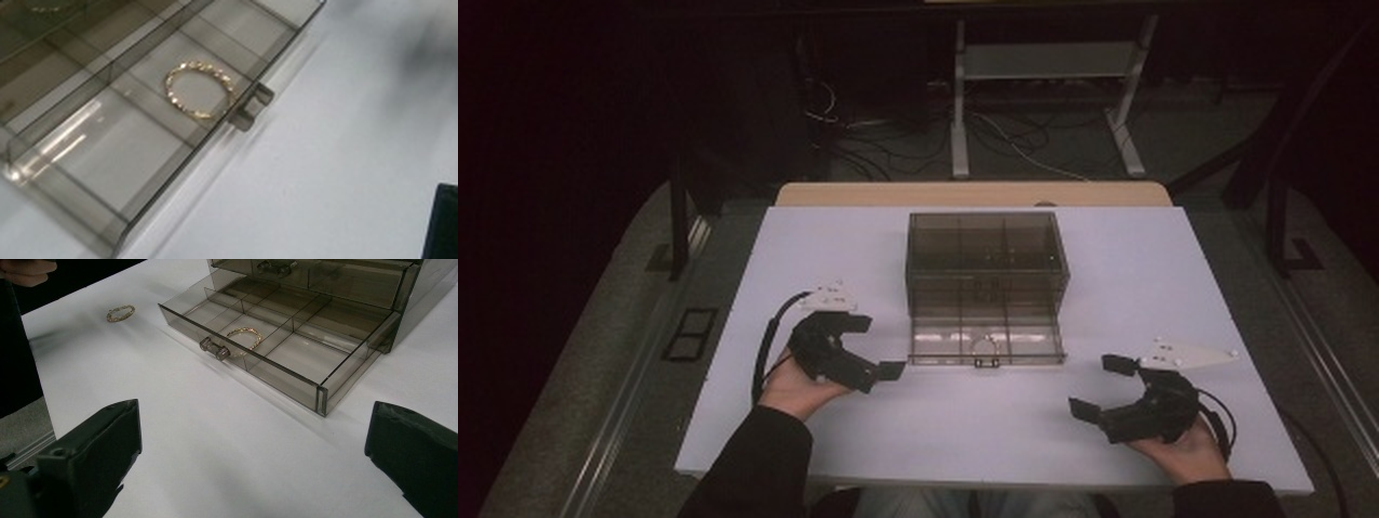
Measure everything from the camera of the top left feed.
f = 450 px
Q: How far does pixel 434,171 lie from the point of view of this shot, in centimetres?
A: 29.5 centimetres
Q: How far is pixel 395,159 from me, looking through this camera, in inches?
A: 11.4 inches
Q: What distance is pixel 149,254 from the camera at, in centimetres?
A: 19.4 centimetres
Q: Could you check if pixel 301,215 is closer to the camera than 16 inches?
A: yes
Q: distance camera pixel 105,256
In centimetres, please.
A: 18.6 centimetres
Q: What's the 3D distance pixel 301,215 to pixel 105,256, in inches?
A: 4.1 inches
